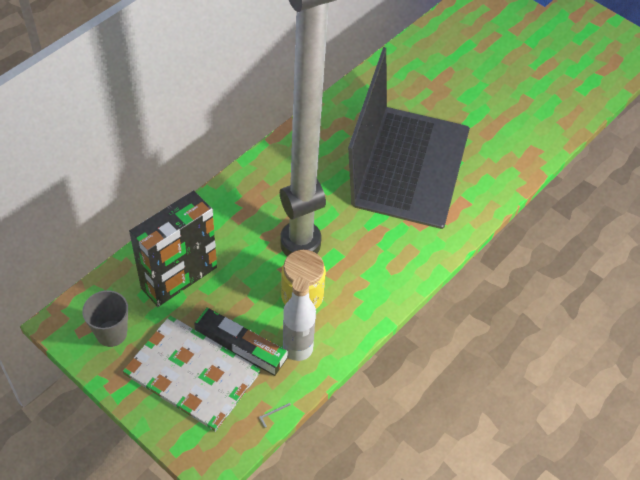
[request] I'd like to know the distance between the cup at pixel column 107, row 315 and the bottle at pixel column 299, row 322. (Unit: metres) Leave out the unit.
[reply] 0.40
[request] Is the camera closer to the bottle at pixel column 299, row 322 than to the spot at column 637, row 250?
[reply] Yep
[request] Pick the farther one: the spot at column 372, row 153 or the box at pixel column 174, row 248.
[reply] spot at column 372, row 153
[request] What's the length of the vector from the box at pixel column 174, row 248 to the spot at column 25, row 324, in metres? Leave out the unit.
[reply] 0.35
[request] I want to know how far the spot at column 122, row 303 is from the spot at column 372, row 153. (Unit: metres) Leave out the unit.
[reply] 0.67
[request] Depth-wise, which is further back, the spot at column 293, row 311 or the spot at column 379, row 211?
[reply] spot at column 379, row 211
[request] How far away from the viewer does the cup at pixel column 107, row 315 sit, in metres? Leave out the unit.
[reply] 1.94
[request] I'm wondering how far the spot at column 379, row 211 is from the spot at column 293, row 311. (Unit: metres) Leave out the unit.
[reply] 0.42
